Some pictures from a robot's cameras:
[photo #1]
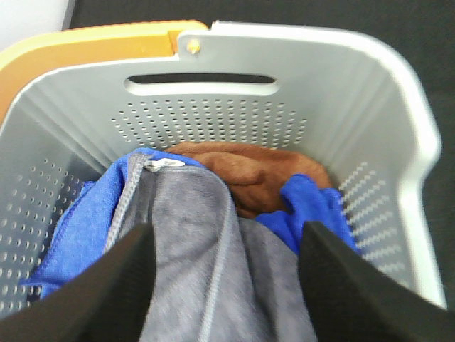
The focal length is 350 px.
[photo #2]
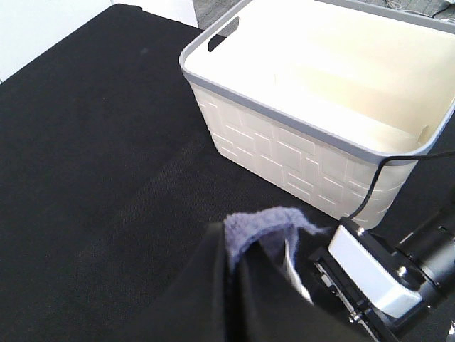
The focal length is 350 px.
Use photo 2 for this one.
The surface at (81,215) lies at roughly 57 centimeters from the camera.
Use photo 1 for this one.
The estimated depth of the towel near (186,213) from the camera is 27 centimeters.
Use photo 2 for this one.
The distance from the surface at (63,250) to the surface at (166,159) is 21 centimeters.
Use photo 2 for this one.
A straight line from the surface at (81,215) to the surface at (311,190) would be 37 centimeters long.
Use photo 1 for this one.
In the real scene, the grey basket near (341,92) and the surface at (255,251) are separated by 13 centimeters, point to point.
